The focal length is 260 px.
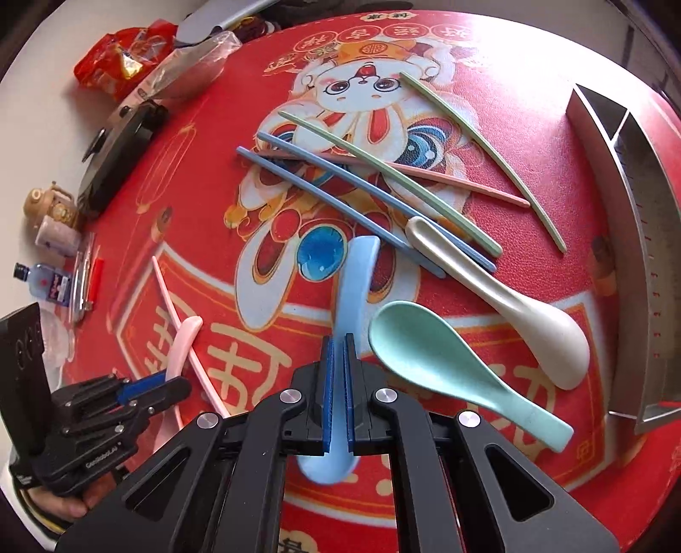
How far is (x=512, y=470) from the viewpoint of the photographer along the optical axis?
44 mm

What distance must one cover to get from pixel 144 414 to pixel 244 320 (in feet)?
0.332

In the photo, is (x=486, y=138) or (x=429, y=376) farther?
(x=486, y=138)

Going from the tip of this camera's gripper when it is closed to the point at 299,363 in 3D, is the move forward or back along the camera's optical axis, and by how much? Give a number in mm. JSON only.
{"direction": "forward", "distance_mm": 27}

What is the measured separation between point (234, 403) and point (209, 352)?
0.044 m

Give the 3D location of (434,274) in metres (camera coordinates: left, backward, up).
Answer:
(-0.057, -0.146, 0.005)

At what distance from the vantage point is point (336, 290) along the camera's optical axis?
16.1 cm

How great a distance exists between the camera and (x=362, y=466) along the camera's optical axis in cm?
12.7

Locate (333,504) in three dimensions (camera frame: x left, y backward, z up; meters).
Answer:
(0.001, -0.122, -0.140)

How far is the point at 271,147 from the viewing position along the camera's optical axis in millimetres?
219

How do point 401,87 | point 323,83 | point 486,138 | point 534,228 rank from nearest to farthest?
1. point 534,228
2. point 486,138
3. point 401,87
4. point 323,83

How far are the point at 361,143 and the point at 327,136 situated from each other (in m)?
0.029

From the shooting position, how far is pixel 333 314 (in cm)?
15.8

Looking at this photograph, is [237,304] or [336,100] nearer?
[237,304]

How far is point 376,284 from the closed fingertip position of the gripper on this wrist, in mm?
50

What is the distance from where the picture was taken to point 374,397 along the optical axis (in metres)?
0.076

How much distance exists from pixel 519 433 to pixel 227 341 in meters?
0.202

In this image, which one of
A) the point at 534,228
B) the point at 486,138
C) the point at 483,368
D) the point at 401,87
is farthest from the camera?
the point at 401,87

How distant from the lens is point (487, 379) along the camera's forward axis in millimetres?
110

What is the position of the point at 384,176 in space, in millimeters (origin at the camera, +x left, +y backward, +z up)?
(-35, -174, 75)

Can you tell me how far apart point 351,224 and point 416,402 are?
4.89 inches

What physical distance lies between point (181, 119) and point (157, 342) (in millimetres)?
368

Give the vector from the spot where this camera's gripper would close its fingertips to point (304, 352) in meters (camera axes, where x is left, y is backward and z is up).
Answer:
(0.020, -0.028, -0.006)

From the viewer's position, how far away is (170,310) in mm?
195

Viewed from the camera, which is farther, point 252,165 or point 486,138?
point 252,165

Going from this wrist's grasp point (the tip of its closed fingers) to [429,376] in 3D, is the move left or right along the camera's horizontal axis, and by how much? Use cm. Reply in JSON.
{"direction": "right", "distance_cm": 4.5}

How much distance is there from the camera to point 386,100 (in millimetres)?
197
